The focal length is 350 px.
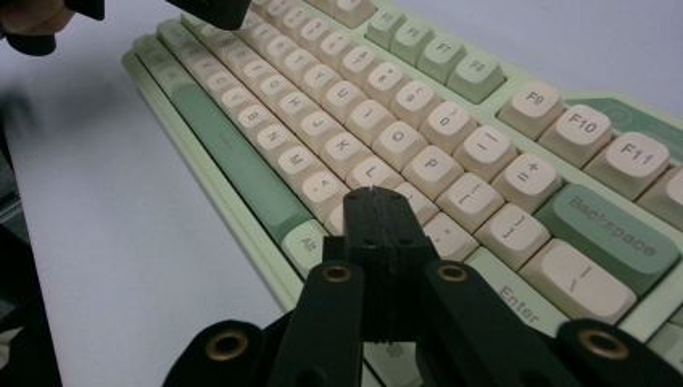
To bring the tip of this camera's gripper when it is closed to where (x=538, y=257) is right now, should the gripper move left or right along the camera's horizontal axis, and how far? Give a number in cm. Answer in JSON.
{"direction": "right", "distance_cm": 5.4}

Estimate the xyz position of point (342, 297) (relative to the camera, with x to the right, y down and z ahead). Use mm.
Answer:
(0, 18, 60)

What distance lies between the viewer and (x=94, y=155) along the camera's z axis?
222 mm

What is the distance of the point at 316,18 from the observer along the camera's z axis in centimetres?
19.3

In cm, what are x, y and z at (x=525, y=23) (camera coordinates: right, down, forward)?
(11.3, -10.3, 21.2)

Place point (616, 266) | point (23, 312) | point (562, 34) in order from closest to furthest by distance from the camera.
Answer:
point (616, 266), point (562, 34), point (23, 312)

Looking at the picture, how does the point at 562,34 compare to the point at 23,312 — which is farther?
the point at 23,312

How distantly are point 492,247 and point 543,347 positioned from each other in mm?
75

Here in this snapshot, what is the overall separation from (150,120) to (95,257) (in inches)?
3.75

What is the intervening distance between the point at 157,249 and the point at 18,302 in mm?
407

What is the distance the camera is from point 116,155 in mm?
218

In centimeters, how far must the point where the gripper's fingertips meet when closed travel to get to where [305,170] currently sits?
4.6

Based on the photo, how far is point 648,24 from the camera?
0.634ft

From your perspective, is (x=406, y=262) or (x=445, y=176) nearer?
(x=406, y=262)

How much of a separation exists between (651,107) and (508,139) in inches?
2.23

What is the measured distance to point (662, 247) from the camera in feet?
0.335

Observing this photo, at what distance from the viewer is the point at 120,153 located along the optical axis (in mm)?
219

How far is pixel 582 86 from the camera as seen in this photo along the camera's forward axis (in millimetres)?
180

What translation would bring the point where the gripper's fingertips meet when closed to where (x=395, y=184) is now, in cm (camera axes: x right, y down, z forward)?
(1.2, -1.0, 2.5)

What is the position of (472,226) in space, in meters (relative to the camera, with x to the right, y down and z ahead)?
(0.046, 0.012, 0.123)

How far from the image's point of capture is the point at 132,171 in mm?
208

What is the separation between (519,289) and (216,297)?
122mm

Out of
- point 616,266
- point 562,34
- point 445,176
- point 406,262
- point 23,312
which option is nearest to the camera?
point 406,262

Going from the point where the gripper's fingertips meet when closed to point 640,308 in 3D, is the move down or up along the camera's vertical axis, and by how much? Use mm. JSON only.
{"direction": "down", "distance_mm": 28}

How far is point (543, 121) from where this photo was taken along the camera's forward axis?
132 mm

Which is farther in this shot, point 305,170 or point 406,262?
point 305,170

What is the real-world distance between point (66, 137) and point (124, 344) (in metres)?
0.162
